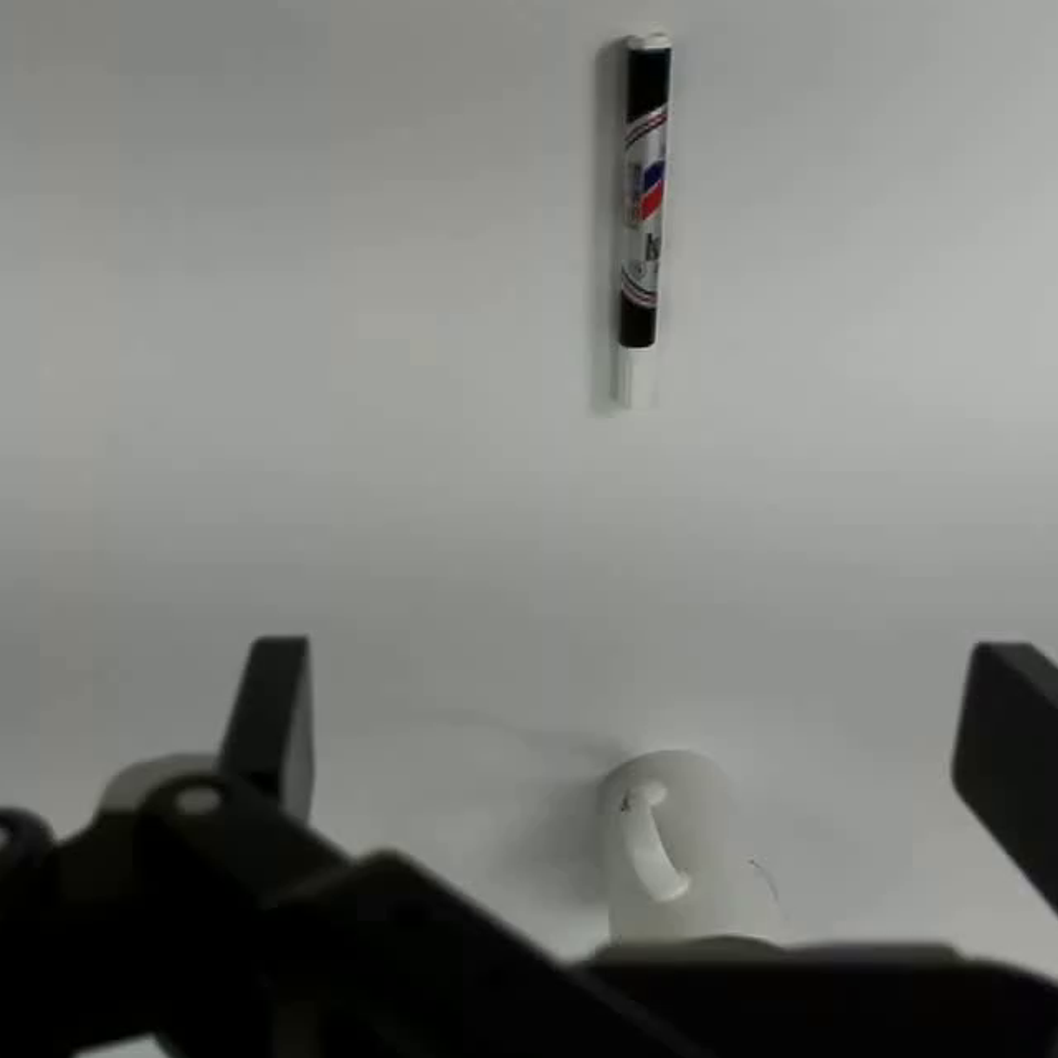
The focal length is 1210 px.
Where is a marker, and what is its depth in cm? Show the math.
Pixel: (648, 63)
Endpoints: (634, 406), (650, 34)
Size in pixels = sqrt((650 - 634)^2 + (406 - 34)^2) = 372 px
Physical size ≈ 14.5 cm
Depth = focal length * physical size / size in pixels = 1210 * 14.5 / 372 = 47.2 cm
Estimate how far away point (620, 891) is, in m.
0.567
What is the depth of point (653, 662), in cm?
59.4
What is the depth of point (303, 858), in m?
0.105
